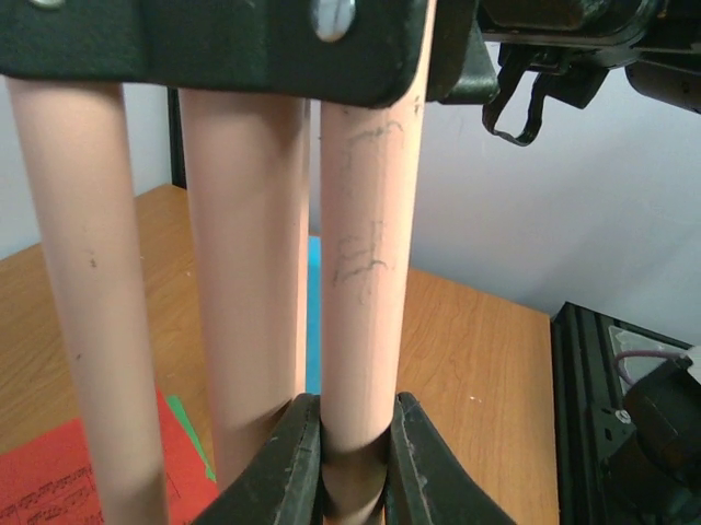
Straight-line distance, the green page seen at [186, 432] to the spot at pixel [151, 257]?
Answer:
Approx. 296mm
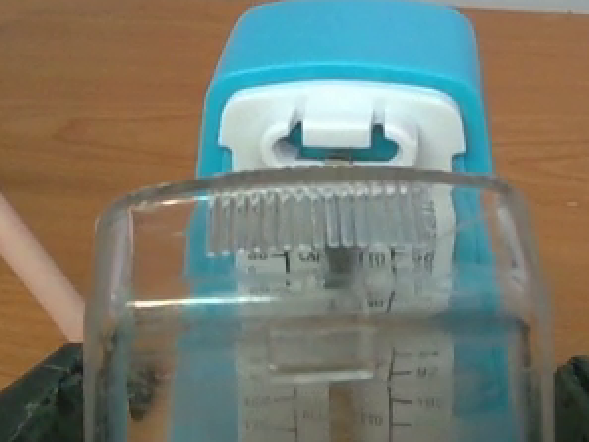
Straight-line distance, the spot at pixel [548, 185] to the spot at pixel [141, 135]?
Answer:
Approx. 228mm
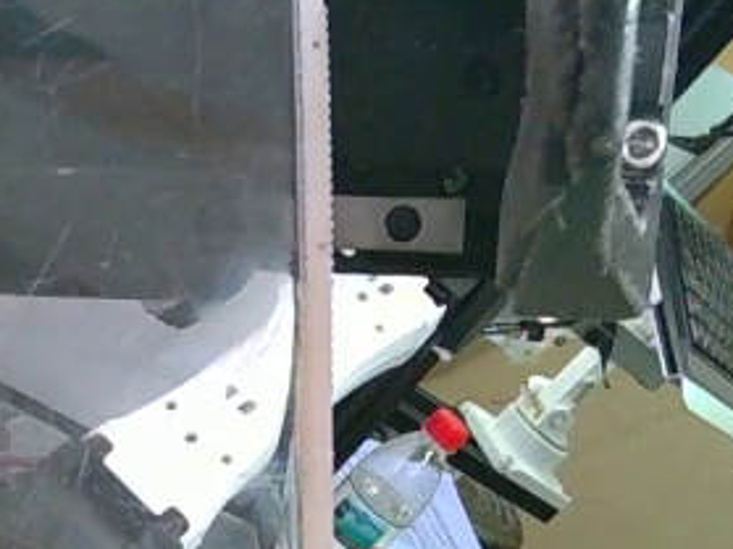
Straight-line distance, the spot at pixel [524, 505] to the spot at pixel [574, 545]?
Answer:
Approx. 1688mm
